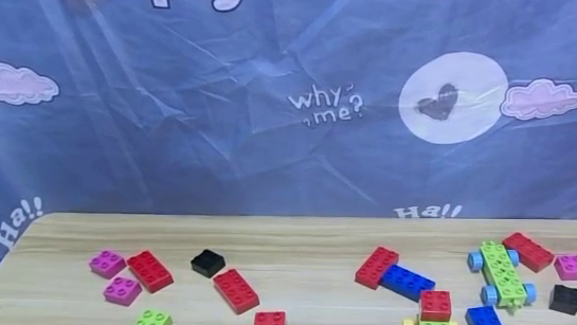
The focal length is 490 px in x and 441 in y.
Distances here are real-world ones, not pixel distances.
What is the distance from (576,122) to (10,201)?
754mm

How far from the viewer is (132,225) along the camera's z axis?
0.739 metres

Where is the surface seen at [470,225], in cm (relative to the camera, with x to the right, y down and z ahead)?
(26.3, 9.8, 68.2)

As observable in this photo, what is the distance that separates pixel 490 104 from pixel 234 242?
1.282ft

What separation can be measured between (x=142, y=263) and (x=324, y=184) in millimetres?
269

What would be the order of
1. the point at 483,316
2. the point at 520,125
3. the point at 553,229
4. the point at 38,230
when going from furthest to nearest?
the point at 38,230, the point at 553,229, the point at 520,125, the point at 483,316

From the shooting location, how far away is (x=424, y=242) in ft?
2.154

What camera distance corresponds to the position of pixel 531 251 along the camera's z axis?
1.996ft

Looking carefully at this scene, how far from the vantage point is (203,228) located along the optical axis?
0.723 meters

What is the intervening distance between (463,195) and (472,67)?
0.209 m

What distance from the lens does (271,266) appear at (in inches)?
25.58

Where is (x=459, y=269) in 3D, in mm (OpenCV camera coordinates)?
(224, 155, 612)

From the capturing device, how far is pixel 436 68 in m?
0.552

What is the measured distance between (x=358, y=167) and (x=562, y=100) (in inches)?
10.31

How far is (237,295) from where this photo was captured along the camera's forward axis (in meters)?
0.597

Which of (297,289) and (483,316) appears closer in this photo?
(483,316)

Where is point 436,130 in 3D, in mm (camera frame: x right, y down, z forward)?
(182, -44, 601)

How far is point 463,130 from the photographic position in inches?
23.53

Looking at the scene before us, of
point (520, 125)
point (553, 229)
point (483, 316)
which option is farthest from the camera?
point (553, 229)

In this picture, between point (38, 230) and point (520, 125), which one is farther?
point (38, 230)

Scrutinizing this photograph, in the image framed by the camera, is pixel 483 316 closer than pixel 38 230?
Yes

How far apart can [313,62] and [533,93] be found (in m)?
0.256

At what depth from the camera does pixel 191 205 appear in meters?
0.740
